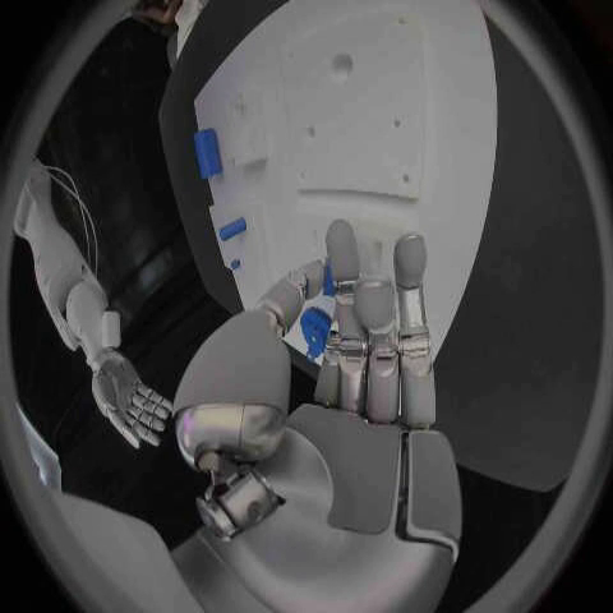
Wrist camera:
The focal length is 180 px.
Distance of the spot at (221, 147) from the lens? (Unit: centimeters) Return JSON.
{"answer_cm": 18.6}
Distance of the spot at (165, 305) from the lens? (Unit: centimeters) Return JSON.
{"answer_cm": 107.3}
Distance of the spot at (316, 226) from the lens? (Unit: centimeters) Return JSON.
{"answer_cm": 15.7}
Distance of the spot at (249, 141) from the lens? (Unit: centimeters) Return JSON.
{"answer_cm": 13.4}
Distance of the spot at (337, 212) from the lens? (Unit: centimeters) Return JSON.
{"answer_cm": 13.7}
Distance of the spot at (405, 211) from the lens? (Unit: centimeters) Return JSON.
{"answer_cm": 10.7}
